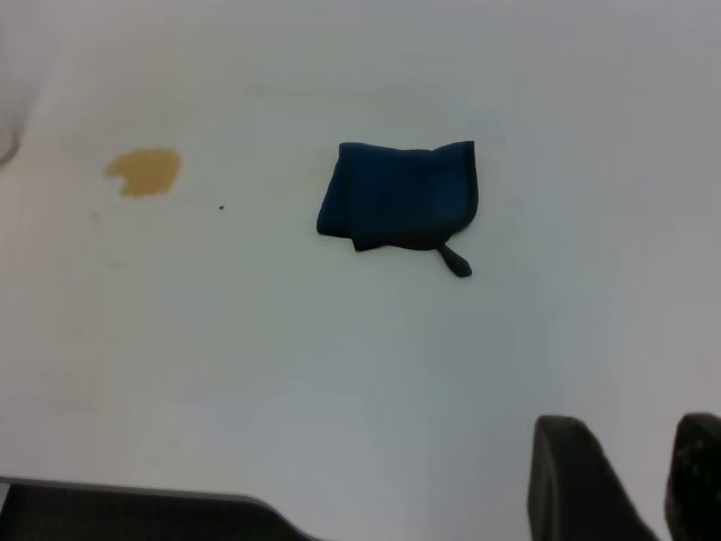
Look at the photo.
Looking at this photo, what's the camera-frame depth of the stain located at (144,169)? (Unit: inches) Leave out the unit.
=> 25.2
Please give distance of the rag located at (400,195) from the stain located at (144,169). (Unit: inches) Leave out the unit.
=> 9.6
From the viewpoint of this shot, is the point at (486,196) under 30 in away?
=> Yes
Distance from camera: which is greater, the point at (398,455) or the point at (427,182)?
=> point at (427,182)
